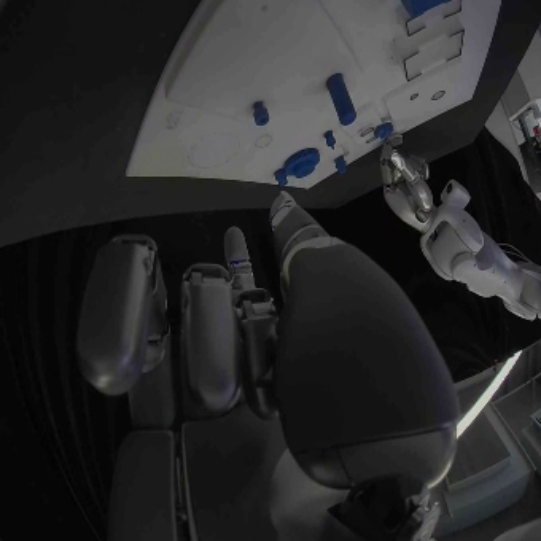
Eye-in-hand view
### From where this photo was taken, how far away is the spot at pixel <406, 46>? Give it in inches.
~5.0in

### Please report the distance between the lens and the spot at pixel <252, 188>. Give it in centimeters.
~39.1cm

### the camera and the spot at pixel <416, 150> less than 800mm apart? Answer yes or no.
Yes

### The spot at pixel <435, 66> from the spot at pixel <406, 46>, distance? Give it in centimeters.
~8.7cm

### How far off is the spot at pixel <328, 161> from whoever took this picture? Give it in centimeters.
~37.7cm

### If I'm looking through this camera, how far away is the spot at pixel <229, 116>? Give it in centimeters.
~17.0cm

